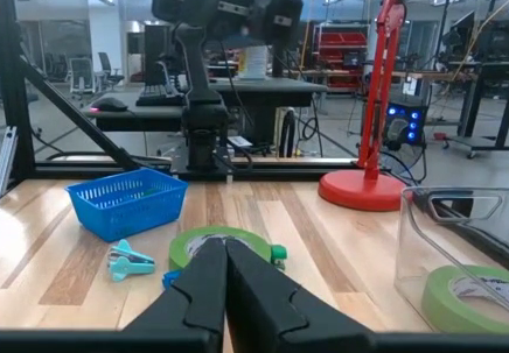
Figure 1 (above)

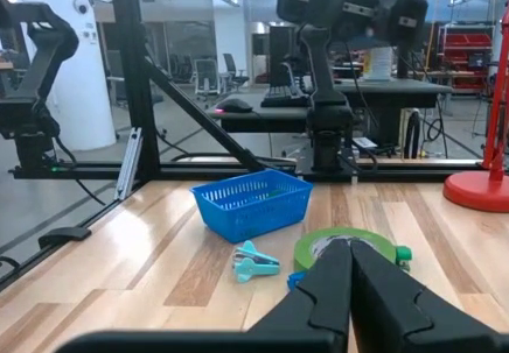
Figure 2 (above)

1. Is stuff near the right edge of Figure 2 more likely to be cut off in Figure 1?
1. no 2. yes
1
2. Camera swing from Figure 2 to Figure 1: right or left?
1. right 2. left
1
